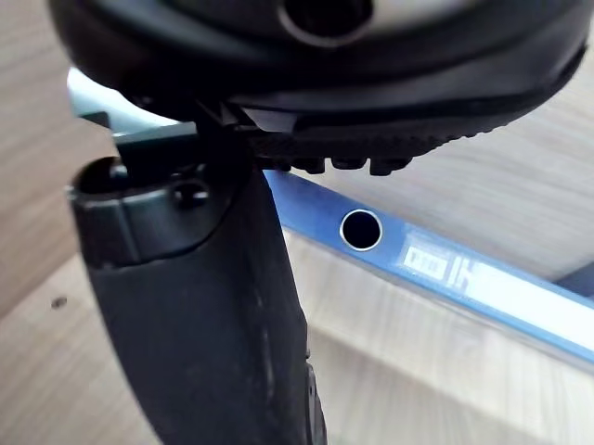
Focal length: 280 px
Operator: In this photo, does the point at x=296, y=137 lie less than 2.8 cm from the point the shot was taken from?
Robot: No
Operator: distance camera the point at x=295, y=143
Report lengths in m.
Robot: 0.07
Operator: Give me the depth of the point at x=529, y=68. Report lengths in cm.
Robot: 5
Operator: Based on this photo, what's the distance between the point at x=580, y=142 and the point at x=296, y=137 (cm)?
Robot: 23
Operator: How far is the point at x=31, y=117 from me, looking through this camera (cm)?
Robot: 19
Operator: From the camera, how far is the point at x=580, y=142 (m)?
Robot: 0.19
